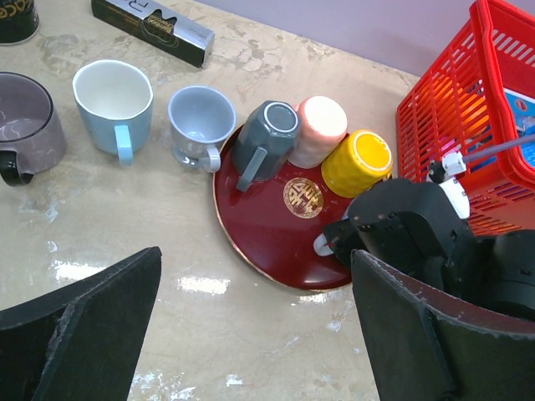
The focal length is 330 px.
If x runs from the photo's left edge rightward, is the yellow cup @ (359,162)'s x minus the dark grey mug @ (268,137)'s x positive?
Answer:
yes
If the image were flipped only top to bottom, which side of the yellow cup @ (359,162) would the dark grey mug @ (268,137) be on, right or left?
Answer:
left
